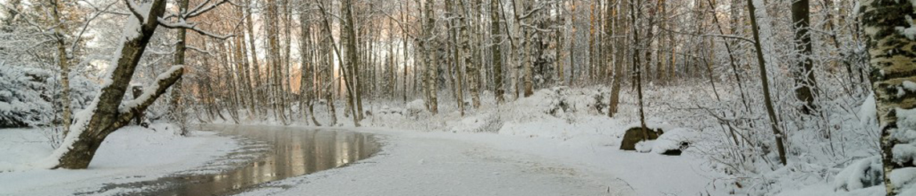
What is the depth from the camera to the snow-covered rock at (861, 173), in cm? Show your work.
Edges: (833, 180), (882, 169)
Physical size across the view ≈ 29.8 cm
Size in pixels = √((882 - 833)² + (180 - 169)²) = 50 px
Focal length ≈ 450 px
Distance from the camera = focal length · physical size / size in pixels = 450 · 29.8 / 50 = 268.2 cm
